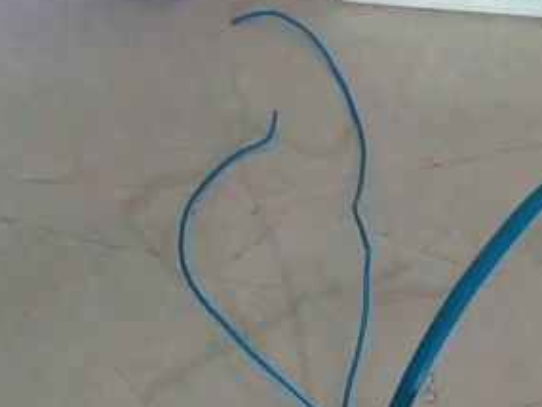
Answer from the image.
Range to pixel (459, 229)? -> Approx. 28.1 centimetres
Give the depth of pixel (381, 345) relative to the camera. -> Approx. 25.6 centimetres
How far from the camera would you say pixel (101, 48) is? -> Approx. 30.4 centimetres
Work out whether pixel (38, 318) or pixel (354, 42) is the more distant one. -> Pixel (354, 42)
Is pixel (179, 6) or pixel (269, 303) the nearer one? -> Pixel (269, 303)
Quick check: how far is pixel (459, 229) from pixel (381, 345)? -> Approx. 5.8 centimetres
